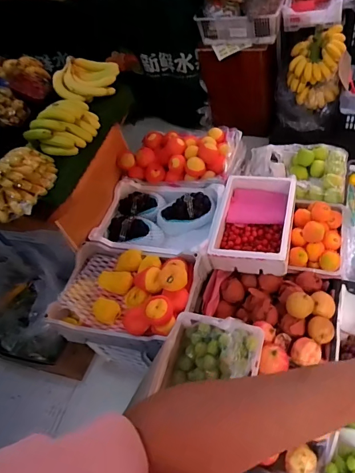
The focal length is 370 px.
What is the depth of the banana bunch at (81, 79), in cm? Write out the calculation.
Edge pixels: (52, 80), (115, 89)
Physical span ~ 26.5 cm
Apparent span = sqrt((115 - 52)**2 + (89 - 80)**2) = 64 px
Depth = focal length * physical span / apparent span = 370 * 26.5 / 64 = 153.2 cm
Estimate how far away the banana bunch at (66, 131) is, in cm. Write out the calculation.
Edge pixels: (40, 151), (87, 104)
Physical span ~ 24.5 cm
Apparent span = sqrt((87 - 40)**2 + (151 - 104)**2) = 66 px
Depth = focal length * physical span / apparent span = 370 * 24.5 / 66 = 137.3 cm
